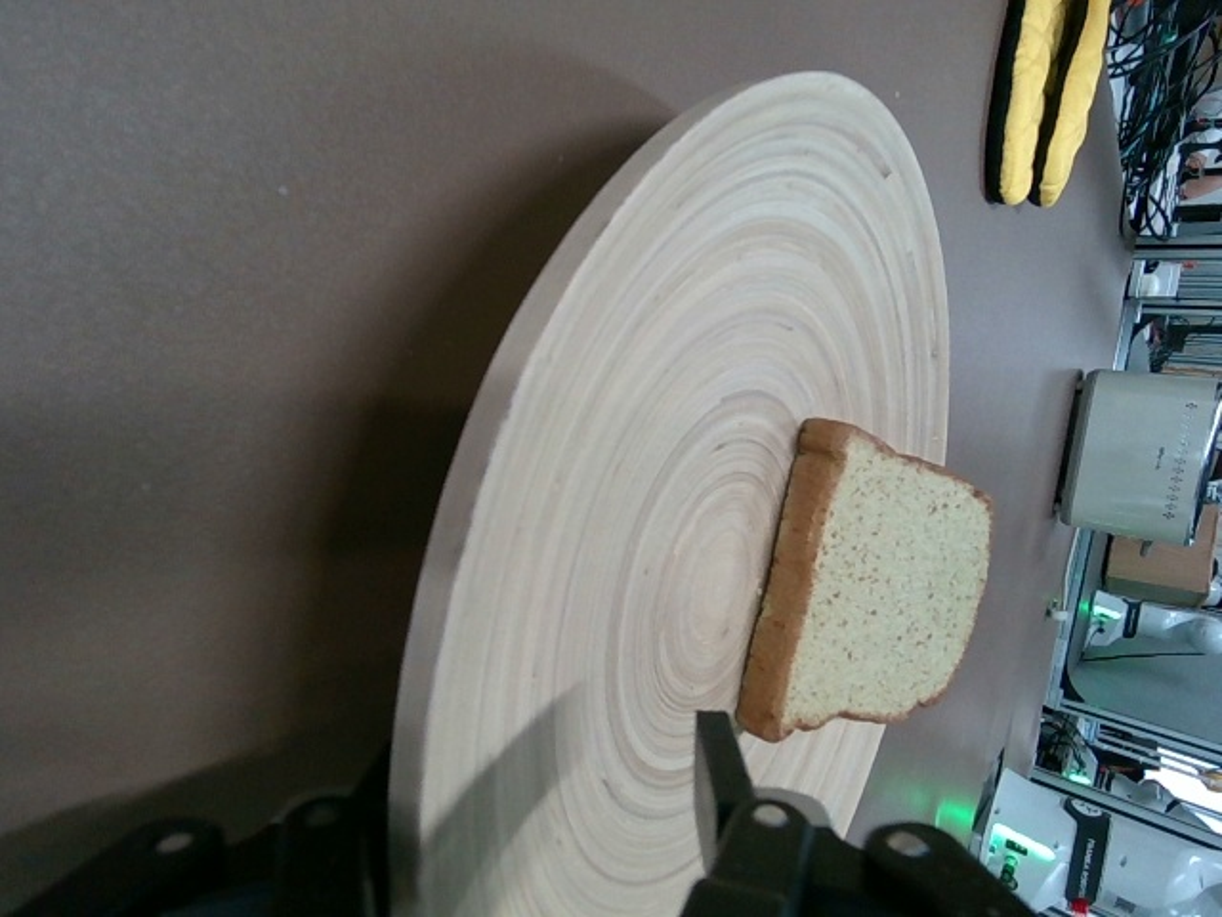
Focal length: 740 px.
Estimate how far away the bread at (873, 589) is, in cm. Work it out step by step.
Real size: about 9.9 cm
Edges: (844, 714), (904, 456)
Apparent size = sqrt((904 - 844)^2 + (714 - 456)^2) = 265 px
Depth = focal length * real size / apparent size = 740 * 9.9 / 265 = 27.6 cm
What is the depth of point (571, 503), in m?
0.151
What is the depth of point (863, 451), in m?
0.258
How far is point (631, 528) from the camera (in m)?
0.178
